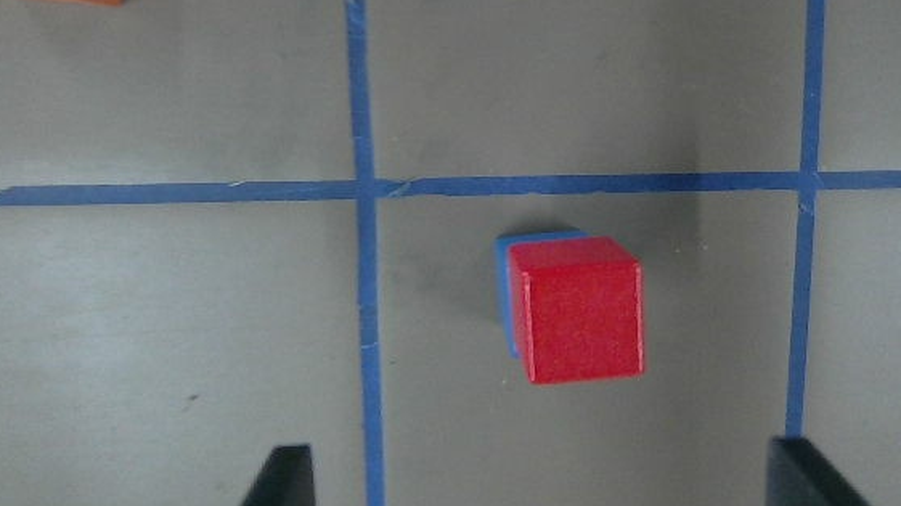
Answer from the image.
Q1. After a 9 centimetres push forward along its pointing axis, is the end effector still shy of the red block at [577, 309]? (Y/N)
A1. Y

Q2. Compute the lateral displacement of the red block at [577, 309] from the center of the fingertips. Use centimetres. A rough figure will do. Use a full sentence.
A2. The side offset from the fingertips to the red block at [577, 309] works out to 3 centimetres to the right.

